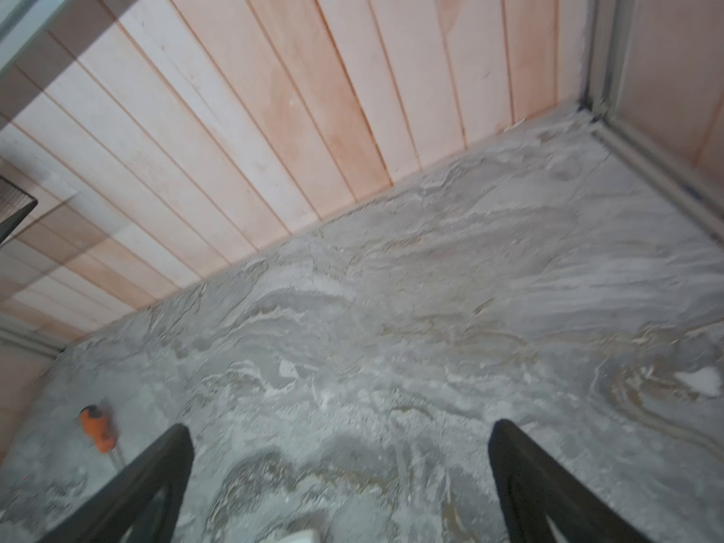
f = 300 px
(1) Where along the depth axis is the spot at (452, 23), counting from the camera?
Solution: Approx. 0.359 metres
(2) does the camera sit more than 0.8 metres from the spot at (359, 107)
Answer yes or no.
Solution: No
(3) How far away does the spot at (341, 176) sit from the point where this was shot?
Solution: Approx. 0.480 metres
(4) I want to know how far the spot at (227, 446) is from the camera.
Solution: Approx. 0.353 metres
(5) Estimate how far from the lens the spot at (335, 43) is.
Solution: Approx. 0.356 metres
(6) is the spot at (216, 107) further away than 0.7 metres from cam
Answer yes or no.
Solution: No
